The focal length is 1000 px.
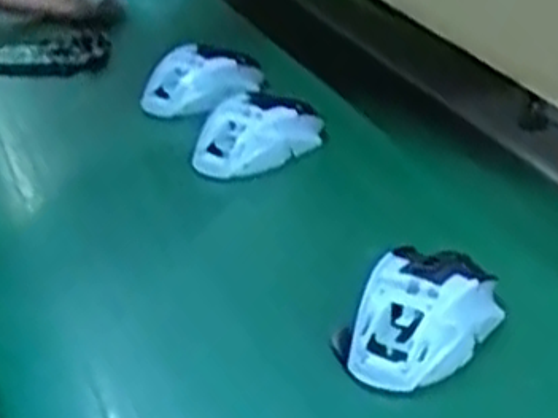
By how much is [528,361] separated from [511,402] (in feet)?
0.109

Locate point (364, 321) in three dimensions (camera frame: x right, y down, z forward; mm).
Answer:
(45, 59, 523)

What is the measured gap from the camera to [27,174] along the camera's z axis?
3.173ft

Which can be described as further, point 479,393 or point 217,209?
point 217,209

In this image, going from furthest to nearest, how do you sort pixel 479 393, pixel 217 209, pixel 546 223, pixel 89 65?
1. pixel 89 65
2. pixel 217 209
3. pixel 546 223
4. pixel 479 393

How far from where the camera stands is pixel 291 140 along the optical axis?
2.371 ft

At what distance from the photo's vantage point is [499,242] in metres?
0.611

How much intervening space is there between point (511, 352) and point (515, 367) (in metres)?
0.013

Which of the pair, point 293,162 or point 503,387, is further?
point 293,162

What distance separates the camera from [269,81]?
0.832 meters

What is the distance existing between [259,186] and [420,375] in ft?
0.812

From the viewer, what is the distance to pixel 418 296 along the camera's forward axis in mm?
528

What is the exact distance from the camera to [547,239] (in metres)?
0.619

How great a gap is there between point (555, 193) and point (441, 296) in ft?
0.604

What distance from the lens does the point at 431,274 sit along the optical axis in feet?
1.775

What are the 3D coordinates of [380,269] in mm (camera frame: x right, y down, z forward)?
(55, 32, 541)

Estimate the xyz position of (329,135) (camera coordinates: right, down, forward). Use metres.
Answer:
(0.037, -0.054, 0.738)

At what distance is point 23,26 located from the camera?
3.382 ft

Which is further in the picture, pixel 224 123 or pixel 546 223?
pixel 224 123

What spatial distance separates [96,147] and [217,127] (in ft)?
0.986

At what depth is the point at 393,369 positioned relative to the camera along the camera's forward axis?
20.12 inches

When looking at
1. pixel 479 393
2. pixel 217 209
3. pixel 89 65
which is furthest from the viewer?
pixel 89 65

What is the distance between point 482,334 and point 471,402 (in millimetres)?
52
